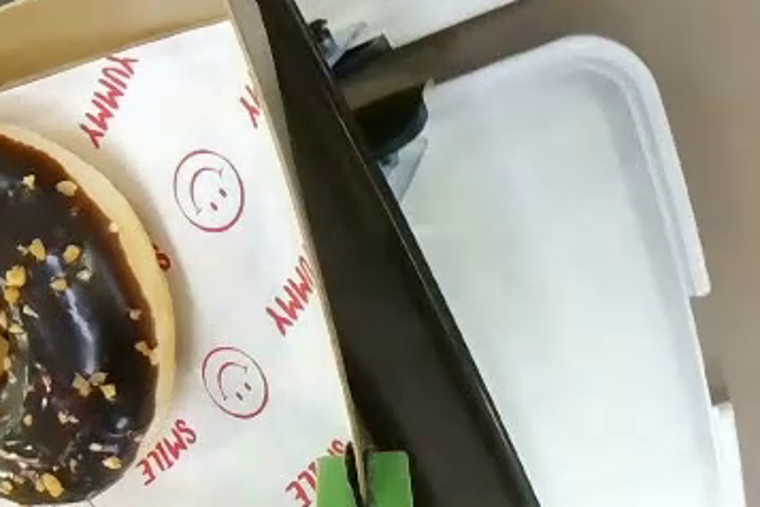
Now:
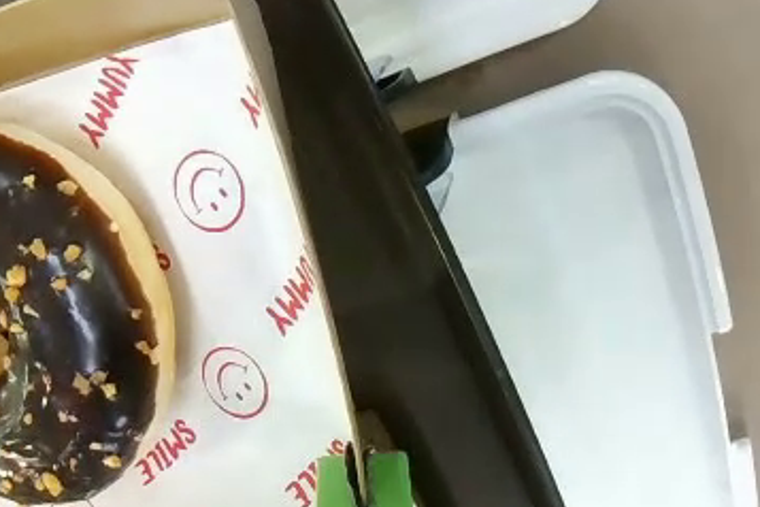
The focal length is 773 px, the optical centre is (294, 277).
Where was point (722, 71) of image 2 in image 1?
[695, 36]
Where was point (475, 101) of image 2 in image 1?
[450, 65]
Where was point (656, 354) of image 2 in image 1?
[635, 318]
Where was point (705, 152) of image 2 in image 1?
[680, 116]
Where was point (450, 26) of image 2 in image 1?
out of view
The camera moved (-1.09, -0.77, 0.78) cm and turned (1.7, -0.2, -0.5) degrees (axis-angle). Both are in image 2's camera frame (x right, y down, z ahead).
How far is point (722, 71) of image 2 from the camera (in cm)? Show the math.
Same point in image 1: (695, 36)
Lens distortion: too large to triangulate
Estimated depth ≈ 38.0 cm
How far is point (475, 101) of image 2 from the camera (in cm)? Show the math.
Same point in image 1: (450, 65)
Lens distortion: too large to triangulate
Estimated depth ≈ 42.8 cm
